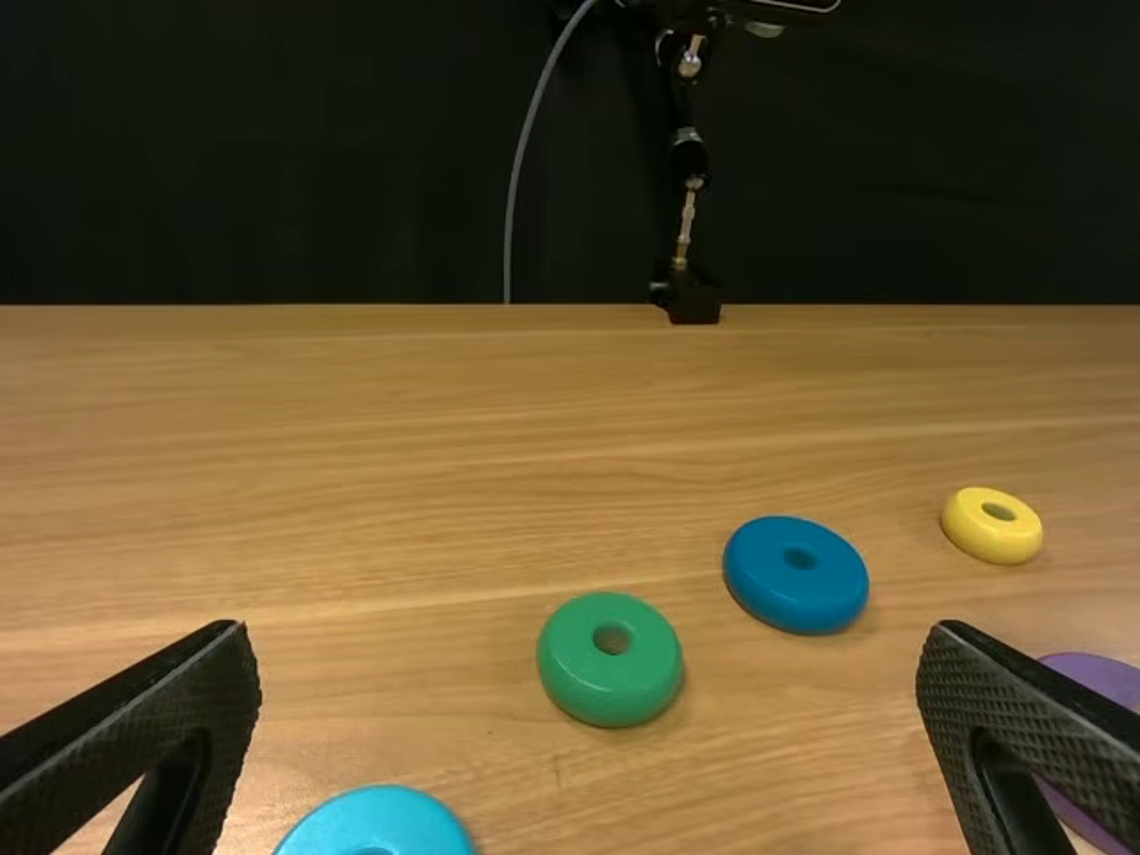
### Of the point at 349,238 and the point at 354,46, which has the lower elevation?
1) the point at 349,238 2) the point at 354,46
1

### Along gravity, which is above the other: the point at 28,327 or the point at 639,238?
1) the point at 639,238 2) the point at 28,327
1

